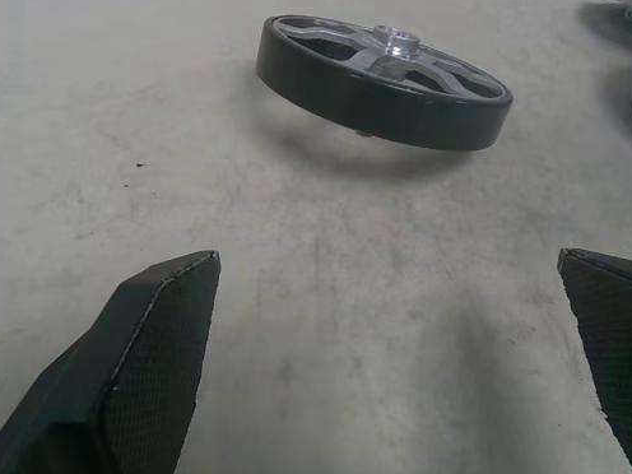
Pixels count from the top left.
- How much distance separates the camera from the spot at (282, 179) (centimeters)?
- 14.7 cm
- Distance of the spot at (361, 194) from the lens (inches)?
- 5.8 in
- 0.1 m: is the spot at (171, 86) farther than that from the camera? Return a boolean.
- true
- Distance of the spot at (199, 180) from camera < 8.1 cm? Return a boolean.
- false
